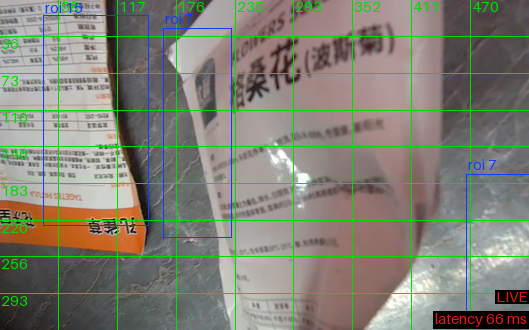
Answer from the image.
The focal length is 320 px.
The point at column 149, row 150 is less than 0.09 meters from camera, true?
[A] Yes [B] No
[B]

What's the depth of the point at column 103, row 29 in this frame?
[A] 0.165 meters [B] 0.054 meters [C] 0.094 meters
[A]

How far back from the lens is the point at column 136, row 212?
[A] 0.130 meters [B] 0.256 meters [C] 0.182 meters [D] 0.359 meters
[C]

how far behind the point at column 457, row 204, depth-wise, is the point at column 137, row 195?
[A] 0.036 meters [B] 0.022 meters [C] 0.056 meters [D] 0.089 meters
[C]

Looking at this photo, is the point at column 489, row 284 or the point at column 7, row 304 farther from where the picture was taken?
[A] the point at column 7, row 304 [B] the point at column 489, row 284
[A]

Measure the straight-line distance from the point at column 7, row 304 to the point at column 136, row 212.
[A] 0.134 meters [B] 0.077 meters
[A]

